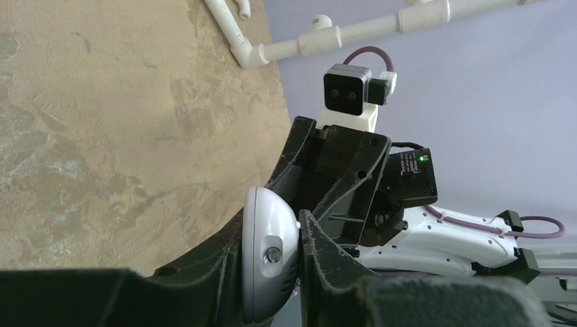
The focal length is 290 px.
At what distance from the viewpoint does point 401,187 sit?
32.1 centimetres

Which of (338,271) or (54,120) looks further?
(54,120)

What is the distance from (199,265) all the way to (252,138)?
45.3cm

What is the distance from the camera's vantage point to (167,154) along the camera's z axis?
1.062ft

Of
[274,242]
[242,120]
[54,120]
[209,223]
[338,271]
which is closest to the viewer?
[338,271]

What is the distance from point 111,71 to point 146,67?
1.81 inches

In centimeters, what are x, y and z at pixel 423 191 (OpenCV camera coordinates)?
(14.1, 2.8, 31.3)

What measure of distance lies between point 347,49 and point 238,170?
419 mm

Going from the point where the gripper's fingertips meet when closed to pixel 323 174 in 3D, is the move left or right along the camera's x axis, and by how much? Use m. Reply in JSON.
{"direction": "right", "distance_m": 0.036}

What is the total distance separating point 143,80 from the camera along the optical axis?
30.4cm

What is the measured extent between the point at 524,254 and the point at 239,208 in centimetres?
40.7

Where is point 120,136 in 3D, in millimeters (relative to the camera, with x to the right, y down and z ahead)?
(-161, -27, 271)

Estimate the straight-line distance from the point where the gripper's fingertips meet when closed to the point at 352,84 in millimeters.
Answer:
170

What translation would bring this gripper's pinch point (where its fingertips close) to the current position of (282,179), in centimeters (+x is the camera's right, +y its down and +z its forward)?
(-0.1, -1.3, 9.8)

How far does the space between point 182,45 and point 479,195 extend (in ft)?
2.467

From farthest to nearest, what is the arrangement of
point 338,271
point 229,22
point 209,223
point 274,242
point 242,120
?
1. point 242,120
2. point 229,22
3. point 209,223
4. point 274,242
5. point 338,271

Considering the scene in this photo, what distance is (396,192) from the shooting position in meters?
0.324

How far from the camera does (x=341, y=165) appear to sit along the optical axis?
10.50 inches

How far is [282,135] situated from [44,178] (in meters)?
0.482

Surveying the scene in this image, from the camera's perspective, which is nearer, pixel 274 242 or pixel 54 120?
pixel 274 242

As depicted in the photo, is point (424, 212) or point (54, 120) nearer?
point (54, 120)

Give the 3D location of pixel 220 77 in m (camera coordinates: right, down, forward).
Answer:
(-0.111, -0.136, 0.446)

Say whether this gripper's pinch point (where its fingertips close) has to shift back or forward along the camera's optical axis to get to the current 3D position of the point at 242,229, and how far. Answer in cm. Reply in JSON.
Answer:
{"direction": "back", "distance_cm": 4.2}

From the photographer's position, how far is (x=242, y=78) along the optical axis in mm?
513

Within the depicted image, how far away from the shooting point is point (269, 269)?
95mm

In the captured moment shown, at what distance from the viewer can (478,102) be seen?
667mm

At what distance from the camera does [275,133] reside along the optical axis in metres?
0.625
